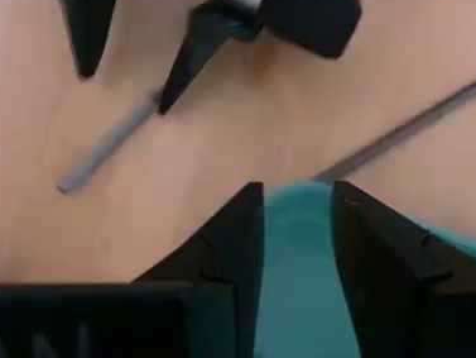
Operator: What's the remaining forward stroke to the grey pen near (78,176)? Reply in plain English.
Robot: Still 11.9 cm.
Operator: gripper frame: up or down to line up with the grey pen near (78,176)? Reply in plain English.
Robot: It's down.
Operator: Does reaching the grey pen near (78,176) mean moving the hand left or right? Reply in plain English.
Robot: The grey pen near (78,176)? left.
